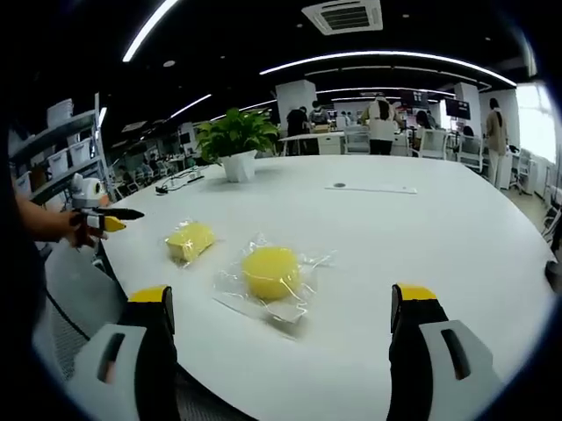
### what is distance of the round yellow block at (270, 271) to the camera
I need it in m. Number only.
0.227

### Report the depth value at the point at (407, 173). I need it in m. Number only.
0.609

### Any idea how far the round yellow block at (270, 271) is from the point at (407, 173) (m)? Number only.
0.679

